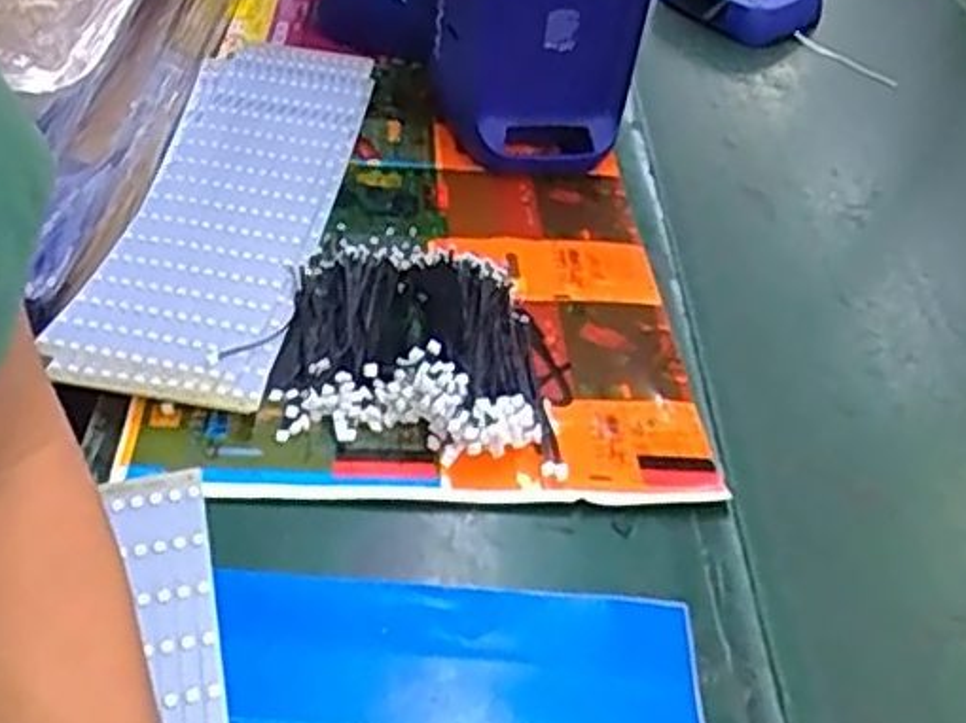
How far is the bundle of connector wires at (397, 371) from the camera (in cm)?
72.9
